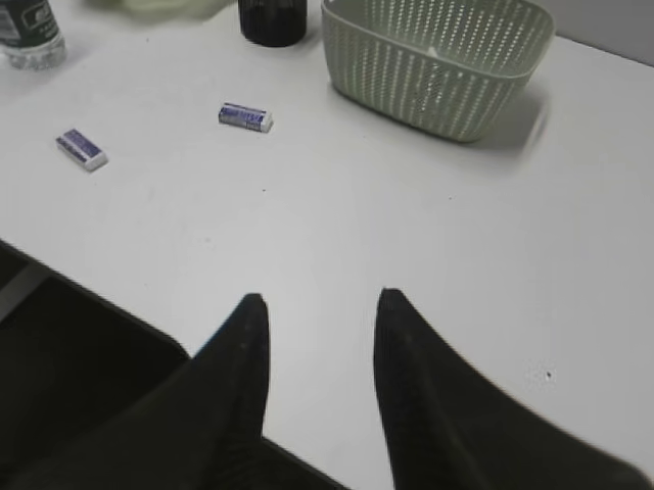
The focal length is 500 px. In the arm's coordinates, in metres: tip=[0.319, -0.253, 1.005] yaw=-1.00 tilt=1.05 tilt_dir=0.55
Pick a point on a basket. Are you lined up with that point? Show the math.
Basket: pixel (439, 65)
Going straight down, the gripper lands at: (306, 487)
Gap right in the image ≈ 0.108 m
Gap up in the image ≈ 0.307 m
Image right, in the arm's axes = (cos(yaw), sin(yaw)) = (cos(-1.00), sin(-1.00)) = (0.540, -0.841)
Image up, in the arm's axes = (-sin(yaw), cos(yaw)) = (0.841, 0.540)
Move = gap right × image right + gap up × image up = 0.108 × (0.540, -0.841) + 0.307 × (0.841, 0.540) = (0.317, 0.075) m
Goal = tip + move = (0.319, -0.253) + (0.317, 0.075) = (0.636, -0.178) m
Distance to move = √(0.317² + 0.075²) = 0.326 m
Lined up (within 0.02 m)? 0.326 ≥ 0.02, so no
